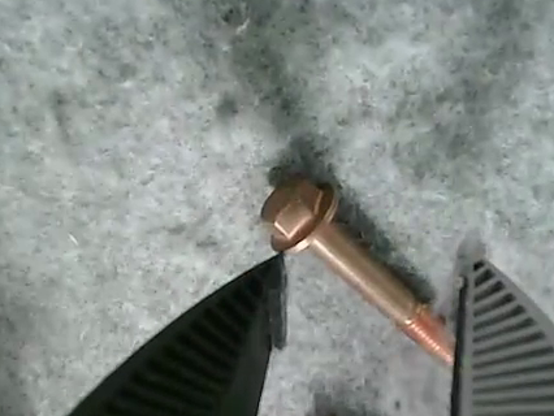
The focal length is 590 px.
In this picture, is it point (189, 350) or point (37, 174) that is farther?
point (37, 174)

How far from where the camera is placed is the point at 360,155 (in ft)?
0.452

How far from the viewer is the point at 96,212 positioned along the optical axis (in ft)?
0.483

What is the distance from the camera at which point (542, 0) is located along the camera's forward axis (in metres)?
0.122

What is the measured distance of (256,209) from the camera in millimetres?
145

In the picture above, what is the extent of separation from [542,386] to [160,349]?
6.2 cm

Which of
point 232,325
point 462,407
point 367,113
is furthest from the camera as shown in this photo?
point 367,113

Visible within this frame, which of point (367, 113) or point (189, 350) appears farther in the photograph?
point (367, 113)

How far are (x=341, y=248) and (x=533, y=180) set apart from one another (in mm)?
49

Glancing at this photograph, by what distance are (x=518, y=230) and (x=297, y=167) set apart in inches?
2.27

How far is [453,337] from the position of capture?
0.520 feet

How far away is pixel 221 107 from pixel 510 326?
0.251 ft

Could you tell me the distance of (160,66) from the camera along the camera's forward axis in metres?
0.131

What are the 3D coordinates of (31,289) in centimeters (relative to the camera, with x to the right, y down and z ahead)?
(-6.4, 2.1, 15.8)

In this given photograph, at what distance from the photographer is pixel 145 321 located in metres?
0.160

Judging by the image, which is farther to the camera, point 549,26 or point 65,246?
point 65,246

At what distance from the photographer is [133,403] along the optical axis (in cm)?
8.9

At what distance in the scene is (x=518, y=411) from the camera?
0.285 feet

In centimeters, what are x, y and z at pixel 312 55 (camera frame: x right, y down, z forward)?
(0.8, -3.4, 12.9)

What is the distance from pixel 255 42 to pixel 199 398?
7.5 cm

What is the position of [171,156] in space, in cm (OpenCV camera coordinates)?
(-2.5, -1.2, 14.0)

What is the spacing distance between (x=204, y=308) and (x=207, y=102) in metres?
0.049

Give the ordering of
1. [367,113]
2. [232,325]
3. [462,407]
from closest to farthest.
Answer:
1. [462,407]
2. [232,325]
3. [367,113]
